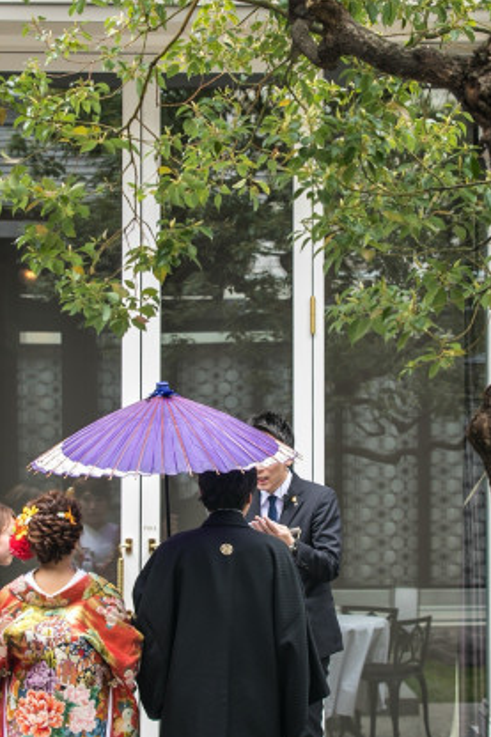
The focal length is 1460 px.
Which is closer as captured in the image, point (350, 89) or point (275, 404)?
point (350, 89)

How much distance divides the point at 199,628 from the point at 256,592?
0.23 meters

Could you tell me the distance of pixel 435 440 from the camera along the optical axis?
26.9ft

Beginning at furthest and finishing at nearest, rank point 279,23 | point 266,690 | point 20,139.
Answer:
point 20,139, point 279,23, point 266,690

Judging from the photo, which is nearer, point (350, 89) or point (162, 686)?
point (162, 686)

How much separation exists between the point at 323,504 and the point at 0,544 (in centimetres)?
157

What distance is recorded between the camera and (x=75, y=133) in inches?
226

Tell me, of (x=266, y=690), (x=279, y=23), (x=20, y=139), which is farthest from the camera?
(x=20, y=139)

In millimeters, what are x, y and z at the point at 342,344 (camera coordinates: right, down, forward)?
(548, -135, 8190)

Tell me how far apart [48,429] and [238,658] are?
3.19 metres

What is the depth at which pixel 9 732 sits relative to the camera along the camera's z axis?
209 inches

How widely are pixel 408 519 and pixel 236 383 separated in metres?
1.23

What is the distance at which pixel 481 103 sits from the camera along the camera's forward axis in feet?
11.7

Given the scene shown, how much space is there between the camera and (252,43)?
253 inches

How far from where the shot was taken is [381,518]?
8.15 m

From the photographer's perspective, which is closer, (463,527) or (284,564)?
(284,564)

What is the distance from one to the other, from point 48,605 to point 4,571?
3.02 metres

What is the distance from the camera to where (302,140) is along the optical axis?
5649mm

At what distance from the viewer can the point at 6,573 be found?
8155mm

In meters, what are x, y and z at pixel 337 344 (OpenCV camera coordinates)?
(0.52, -0.13, 8.18)

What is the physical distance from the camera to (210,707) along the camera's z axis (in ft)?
16.9

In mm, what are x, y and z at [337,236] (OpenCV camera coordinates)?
(361, -518, 5702)

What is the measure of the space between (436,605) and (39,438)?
7.86 ft
